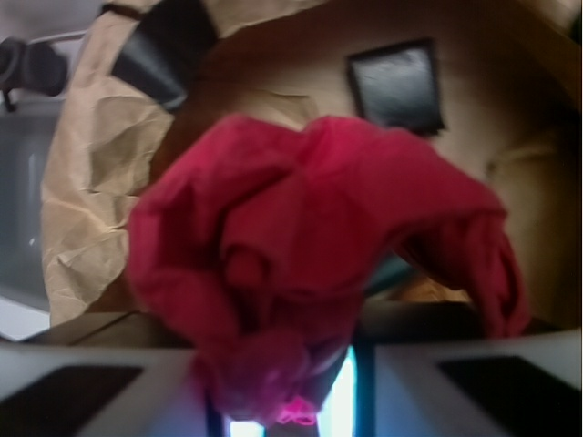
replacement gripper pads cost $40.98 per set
Prompt: Measure how far the spot at pixel 558,292 and the black square block seen at 396,85 are from each other. In mm, please.
Response: 160

Prompt: please estimate depth for the spot at pixel 70,43
In mm, please.
Response: 219

Prompt: the depth at the black square block seen at 396,85? In mm, please.
Response: 165

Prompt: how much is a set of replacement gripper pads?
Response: A set of replacement gripper pads costs $40.98.

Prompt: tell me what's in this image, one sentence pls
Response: A bunched-up red cloth is held in front of the camera, above a brown surface with crinkled brown paper and dark square-ish objects, with part of a grey bin at the left.

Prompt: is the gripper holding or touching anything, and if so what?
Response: It looks to be holding a crumpled piece of red fabric.

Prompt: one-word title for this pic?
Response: Cloth

